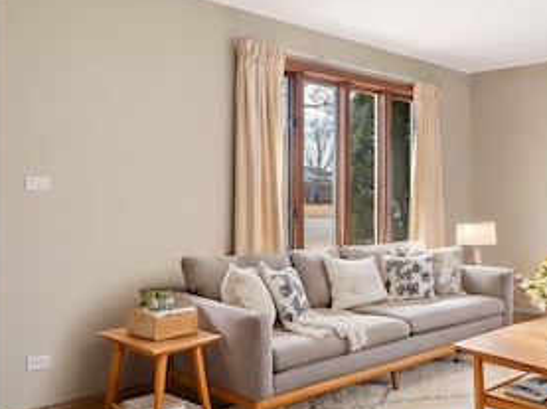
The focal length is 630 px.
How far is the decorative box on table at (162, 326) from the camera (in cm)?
342.7
